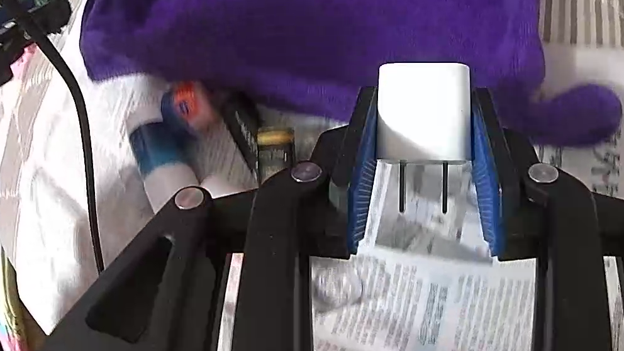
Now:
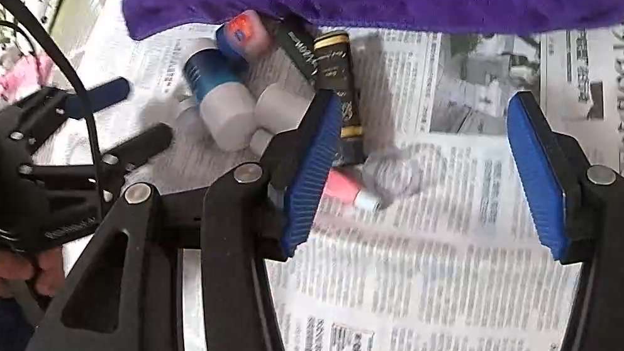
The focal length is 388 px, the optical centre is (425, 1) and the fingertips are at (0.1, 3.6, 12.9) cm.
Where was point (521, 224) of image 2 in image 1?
out of view
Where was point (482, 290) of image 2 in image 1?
out of view
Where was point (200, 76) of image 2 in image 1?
[145, 147]
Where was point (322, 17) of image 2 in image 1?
[274, 94]
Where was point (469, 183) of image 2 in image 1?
[412, 302]
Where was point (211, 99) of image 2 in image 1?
[154, 174]
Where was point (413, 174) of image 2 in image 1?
[354, 285]
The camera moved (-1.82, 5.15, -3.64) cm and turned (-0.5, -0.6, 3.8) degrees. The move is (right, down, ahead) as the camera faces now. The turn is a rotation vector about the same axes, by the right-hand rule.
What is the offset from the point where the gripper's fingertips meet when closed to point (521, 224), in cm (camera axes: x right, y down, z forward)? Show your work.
Same point in image 1: out of view, so can't triangulate
Estimated depth ≈ 16.8 cm
Right of the camera ≈ 4.9 cm
Down from the camera ≈ 11.3 cm
Offset = (right, down, depth) - fingertips = (4.9, 11.3, 16.8) - (0.1, 3.6, 12.9) = (4.8, 7.7, 3.9) cm
Between the fingers? no
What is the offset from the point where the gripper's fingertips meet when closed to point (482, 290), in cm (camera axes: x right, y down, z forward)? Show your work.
Same point in image 1: out of view, so can't triangulate
Estimated depth ≈ 15.1 cm
Right of the camera ≈ 2.8 cm
Down from the camera ≈ 14.4 cm
Offset = (right, down, depth) - fingertips = (2.8, 14.4, 15.1) - (0.1, 3.6, 12.9) = (2.7, 10.8, 2.2) cm
Between the fingers? no
